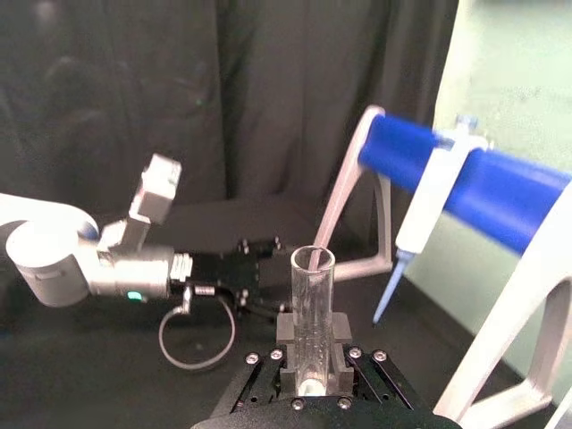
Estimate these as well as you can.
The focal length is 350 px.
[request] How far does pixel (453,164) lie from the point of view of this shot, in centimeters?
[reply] About 32.6 cm.
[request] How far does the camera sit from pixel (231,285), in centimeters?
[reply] About 38.0 cm.
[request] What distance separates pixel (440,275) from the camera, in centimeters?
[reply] About 91.7 cm.
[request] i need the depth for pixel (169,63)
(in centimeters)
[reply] About 64.7 cm.
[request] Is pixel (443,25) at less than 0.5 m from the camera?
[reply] No.
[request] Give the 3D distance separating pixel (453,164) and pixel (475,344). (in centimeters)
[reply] About 16.2 cm.
